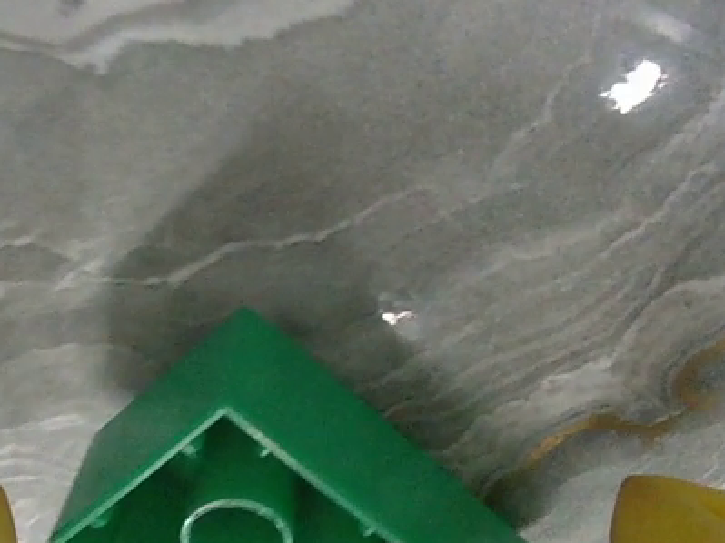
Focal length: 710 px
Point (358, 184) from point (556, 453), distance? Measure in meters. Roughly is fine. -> Roughly 0.05 meters
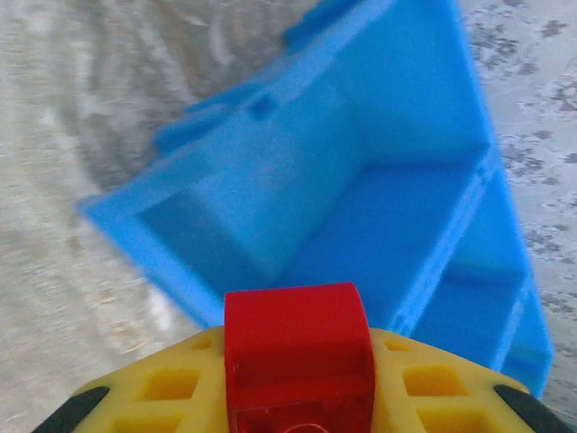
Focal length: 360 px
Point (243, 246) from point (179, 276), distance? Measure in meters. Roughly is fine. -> Roughly 0.09 meters
